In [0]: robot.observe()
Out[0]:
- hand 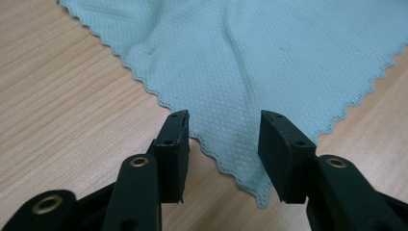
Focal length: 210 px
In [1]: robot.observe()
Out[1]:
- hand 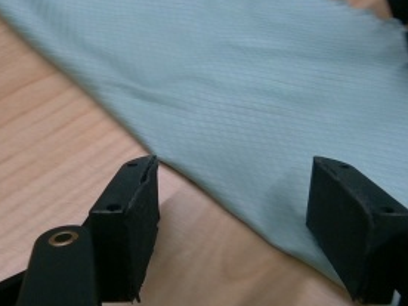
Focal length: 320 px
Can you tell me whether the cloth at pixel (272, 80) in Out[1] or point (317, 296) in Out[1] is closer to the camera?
Point (317, 296) in Out[1].
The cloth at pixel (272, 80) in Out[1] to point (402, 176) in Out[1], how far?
Close to 6.4 cm.
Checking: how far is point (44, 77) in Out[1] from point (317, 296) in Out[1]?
Around 13.7 cm, point to point.
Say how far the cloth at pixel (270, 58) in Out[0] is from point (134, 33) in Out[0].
That's roughly 10.0 cm.
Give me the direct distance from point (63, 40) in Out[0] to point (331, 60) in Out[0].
Around 19.0 cm, point to point.
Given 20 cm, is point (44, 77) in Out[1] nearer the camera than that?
Yes
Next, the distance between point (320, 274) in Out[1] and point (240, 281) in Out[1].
My estimate is 2.6 cm.
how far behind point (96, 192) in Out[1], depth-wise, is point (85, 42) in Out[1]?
Estimated 3.7 cm.
